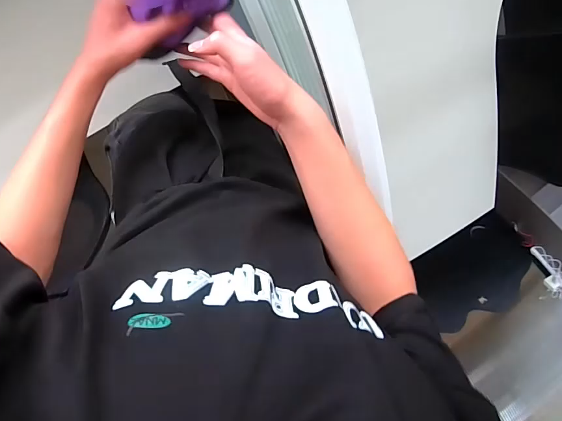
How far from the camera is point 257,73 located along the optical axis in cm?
32.5

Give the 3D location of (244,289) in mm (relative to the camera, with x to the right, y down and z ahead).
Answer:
(-24, 54, 273)

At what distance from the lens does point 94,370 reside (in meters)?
0.187

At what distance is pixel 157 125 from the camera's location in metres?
0.484

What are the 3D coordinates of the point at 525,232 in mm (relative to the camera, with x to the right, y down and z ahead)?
(1533, 132, 2125)

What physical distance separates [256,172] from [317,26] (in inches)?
6.98

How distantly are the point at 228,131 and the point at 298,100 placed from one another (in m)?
0.137

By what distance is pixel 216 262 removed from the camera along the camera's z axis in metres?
0.287

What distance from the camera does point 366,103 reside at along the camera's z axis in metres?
0.407

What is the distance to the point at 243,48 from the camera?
1.044ft

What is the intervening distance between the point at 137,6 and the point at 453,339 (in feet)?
7.505

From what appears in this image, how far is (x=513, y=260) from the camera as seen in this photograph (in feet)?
6.929

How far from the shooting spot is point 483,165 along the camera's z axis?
1.159 metres

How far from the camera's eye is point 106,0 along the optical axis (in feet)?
1.063

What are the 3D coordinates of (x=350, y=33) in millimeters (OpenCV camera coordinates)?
(74, -168, 357)
